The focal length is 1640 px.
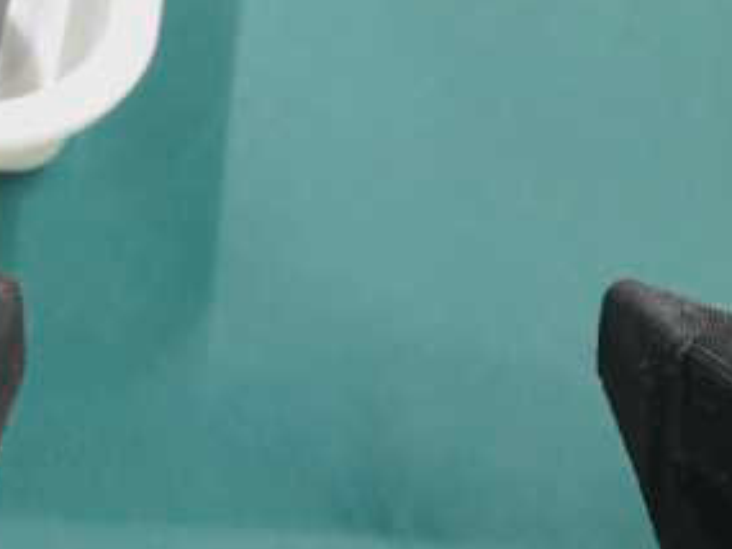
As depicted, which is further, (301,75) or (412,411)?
(301,75)

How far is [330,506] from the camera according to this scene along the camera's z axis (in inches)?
12.00

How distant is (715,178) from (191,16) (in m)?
0.123

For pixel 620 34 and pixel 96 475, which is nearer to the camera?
pixel 96 475

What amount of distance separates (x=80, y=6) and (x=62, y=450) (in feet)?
0.355

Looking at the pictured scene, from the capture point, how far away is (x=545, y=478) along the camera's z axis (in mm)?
311

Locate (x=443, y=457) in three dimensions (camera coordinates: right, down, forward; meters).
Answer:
(0.015, 0.035, 0.312)

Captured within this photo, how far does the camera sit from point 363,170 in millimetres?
352

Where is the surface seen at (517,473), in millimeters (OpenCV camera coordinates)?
(28, 37, 311)

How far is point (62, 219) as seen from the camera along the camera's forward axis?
1.116ft

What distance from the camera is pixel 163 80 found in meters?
0.363

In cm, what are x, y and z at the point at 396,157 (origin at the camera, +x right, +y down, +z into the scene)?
(0.7, -2.5, 35.4)

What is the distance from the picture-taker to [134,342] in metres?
0.323

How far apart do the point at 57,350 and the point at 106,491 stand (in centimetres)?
3.3

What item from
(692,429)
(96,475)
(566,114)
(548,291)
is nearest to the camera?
(692,429)

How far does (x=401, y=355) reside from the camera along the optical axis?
12.79 inches

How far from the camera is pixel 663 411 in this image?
0.484ft

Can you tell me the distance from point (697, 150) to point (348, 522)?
0.391ft

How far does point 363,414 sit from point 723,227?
0.292ft

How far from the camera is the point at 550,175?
0.354m

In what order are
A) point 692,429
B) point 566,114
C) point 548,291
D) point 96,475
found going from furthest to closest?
point 566,114, point 548,291, point 96,475, point 692,429

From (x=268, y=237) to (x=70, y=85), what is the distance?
0.180ft

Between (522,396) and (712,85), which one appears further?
(712,85)
